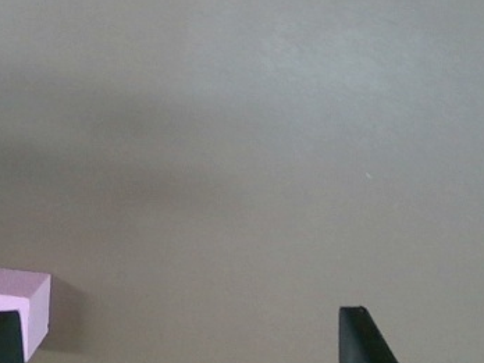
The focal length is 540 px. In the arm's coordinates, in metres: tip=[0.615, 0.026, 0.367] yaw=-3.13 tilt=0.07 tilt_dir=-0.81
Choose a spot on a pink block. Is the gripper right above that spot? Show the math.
Pink block: at (2, 289)
Going straight down, the gripper lands at: (221, 155)
Offset right in the picture: about -0.203 m
Offset up in the picture: about -0.120 m
Picture right, in the arm's axes = (cos(yaw), sin(yaw)) = (cos(-3.13), sin(-3.13)) = (-1.000, -0.012)
Picture up, in the arm's axes = (-sin(yaw), cos(yaw)) = (0.012, -1.000)
Move = offset right * picture right + offset up * picture up = -0.203 * (-1.000, -0.012) + (-0.120) * (0.012, -1.000) = (0.202, 0.122) m
New position = tip + move = (0.615, 0.026) + (0.202, 0.122) = (0.817, 0.148) m
Length of the move = sqrt(0.202^2 + 0.122^2) = 0.236 m
Lined up (within 0.02 m)? 0.236 >= 0.02, so no
